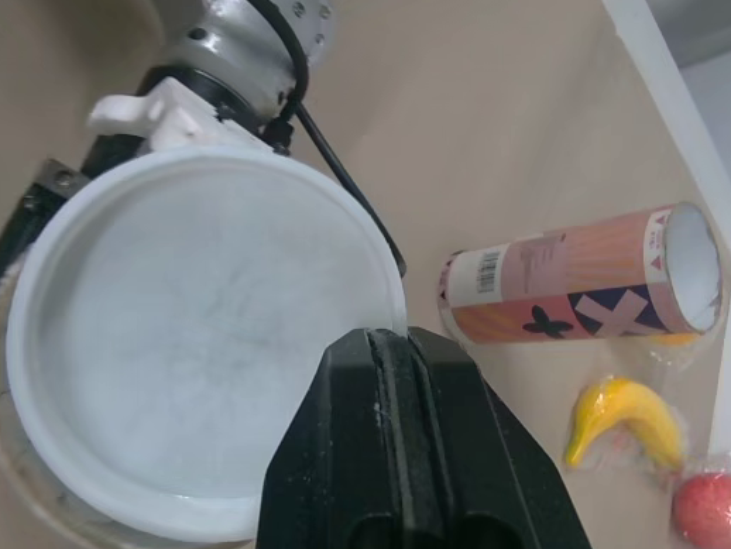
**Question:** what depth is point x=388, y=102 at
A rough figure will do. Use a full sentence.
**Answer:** The depth of point x=388, y=102 is 35 cm.

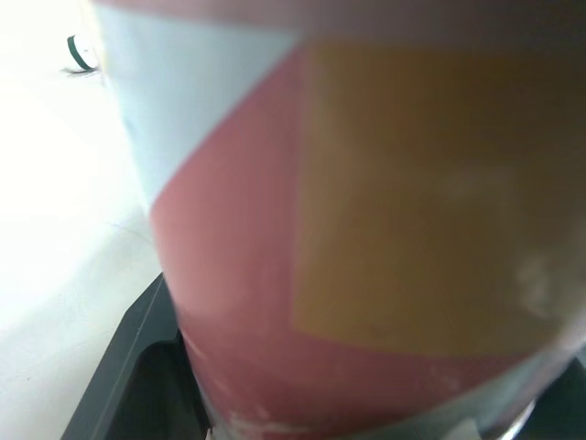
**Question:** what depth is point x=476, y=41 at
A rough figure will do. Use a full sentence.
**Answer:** The depth of point x=476, y=41 is 6 cm.

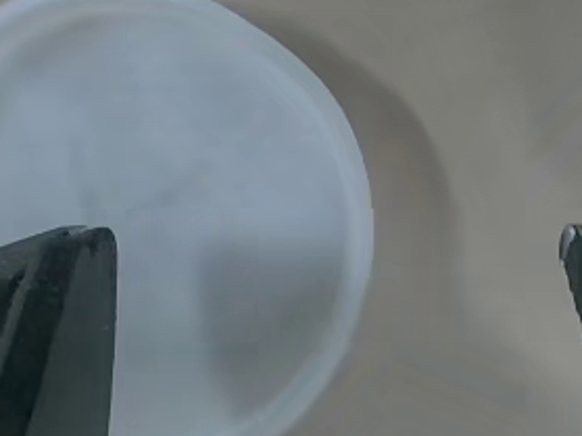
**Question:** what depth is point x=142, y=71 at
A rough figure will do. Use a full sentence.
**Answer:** The depth of point x=142, y=71 is 11 cm.

